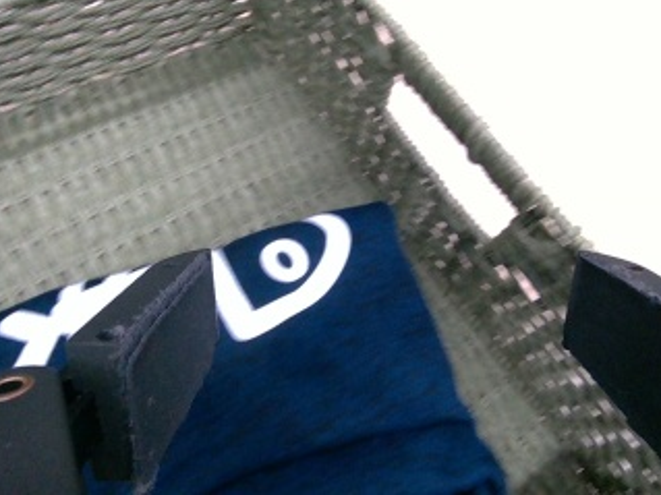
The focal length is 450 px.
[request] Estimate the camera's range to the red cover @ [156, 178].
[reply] This image doesn't seem to have a red cover in it.
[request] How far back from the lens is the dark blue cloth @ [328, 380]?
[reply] 226 millimeters
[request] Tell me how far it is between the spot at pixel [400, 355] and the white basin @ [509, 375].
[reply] I'd need a view that shows the white basin, and this one doesn't.
